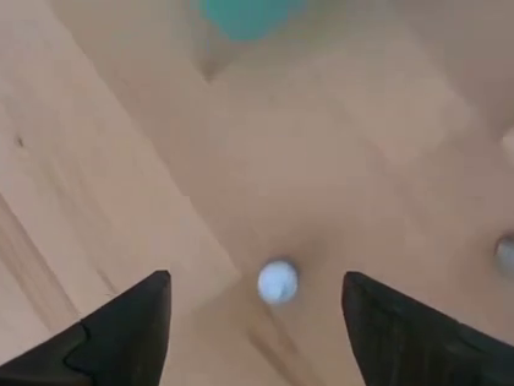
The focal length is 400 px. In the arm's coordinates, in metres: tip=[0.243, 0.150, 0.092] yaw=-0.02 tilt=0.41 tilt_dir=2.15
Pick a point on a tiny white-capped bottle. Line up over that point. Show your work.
Tiny white-capped bottle: pixel (277, 281)
Spot straight below the gripper: (295, 251)
Error right in the image ≈ -0.005 m
Error up in the image ≈ -0.009 m
Image right, in the arm's axes = (cos(yaw), sin(yaw)) = (cos(-0.02), sin(-0.02)) = (1.000, -0.020)
Image up, in the arm's axes = (-sin(yaw), cos(yaw)) = (0.020, 1.000)
Move = error right × image right + error up × image up = -0.005 × (1.000, -0.020) + (-0.009) × (0.020, 1.000) = (-0.005, -0.009) m
New position = tip + move = (0.243, 0.150) + (-0.005, -0.009) = (0.238, 0.141) m
Length of the move = √((-0.005)² + (-0.009)²) = 0.010 m
Lined up to begin with (within 0.02 m)? 0.010 < 0.02, so yes
